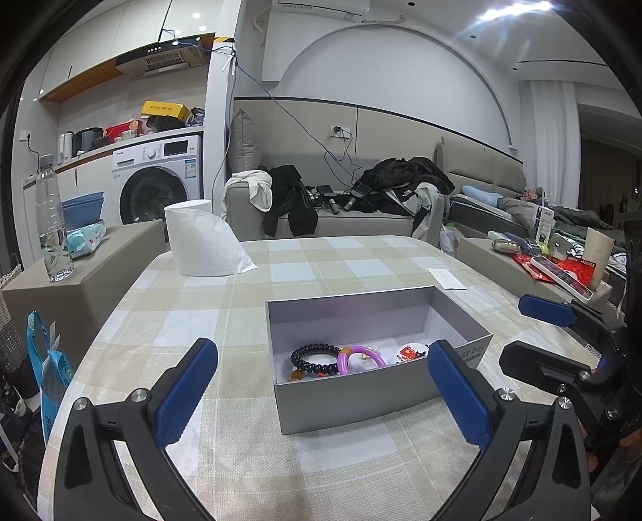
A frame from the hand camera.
distance camera the surface at (407,231)
1.46 meters
Give me the range from the camera to the surface at (273,73).
1.43 meters
Taking depth into account, what's the distance between the surface at (399,127) and the surface at (407,231)?
1.15 meters
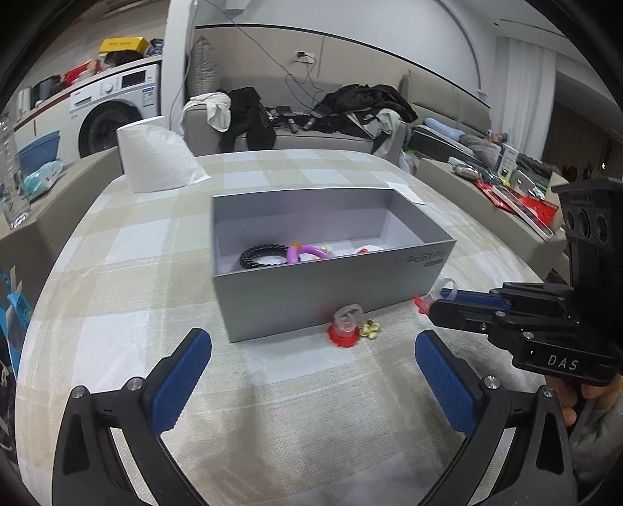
distance camera the surface at (246,355)
0.15 meters
Give me the range from the camera to the surface at (457,213).
0.39 meters
Taking depth into account, what's the distance between the surface at (317,70) and the surface at (198,196)?
1.87 meters
